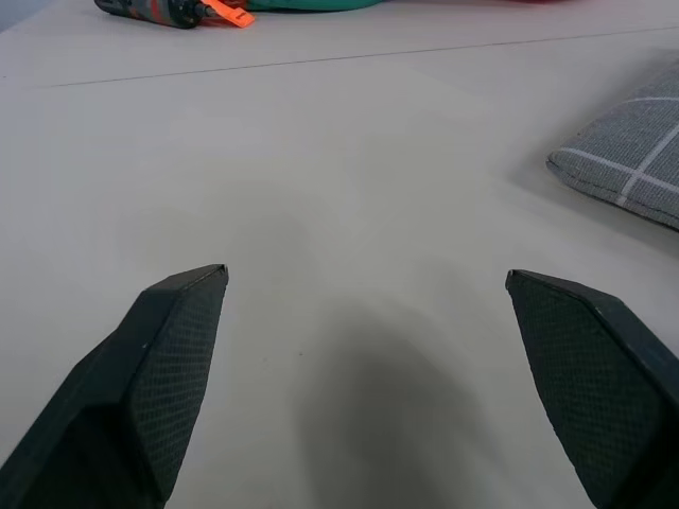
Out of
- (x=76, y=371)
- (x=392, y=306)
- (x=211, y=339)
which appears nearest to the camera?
(x=76, y=371)

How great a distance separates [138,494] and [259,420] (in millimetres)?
49

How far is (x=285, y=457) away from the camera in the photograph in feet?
0.338

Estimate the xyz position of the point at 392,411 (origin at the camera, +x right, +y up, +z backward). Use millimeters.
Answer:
(15, -42, -110)

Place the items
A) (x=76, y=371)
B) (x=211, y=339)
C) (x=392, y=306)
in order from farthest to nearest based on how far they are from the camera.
1. (x=392, y=306)
2. (x=211, y=339)
3. (x=76, y=371)

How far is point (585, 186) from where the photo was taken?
0.173 meters

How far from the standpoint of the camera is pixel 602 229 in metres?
0.164

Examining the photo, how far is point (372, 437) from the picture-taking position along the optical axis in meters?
0.106

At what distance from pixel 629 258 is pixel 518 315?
87mm

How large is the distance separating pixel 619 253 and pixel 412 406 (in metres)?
0.104

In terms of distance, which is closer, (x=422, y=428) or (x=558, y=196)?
(x=422, y=428)

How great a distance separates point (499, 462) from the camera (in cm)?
9.8

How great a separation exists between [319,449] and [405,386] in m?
0.028

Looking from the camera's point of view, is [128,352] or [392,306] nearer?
[128,352]

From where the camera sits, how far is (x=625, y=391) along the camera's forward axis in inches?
2.43

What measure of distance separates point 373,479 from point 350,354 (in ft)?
0.116

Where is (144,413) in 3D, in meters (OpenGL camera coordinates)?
(-0.028, -0.023, -0.060)

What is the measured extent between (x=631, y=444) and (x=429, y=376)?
0.059 metres

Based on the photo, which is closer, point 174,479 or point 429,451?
point 174,479

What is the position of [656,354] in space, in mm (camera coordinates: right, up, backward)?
(47, -15, -61)

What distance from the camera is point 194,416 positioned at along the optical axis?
0.260ft

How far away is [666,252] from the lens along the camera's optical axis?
0.498 ft

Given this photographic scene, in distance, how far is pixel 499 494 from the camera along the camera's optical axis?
0.305ft
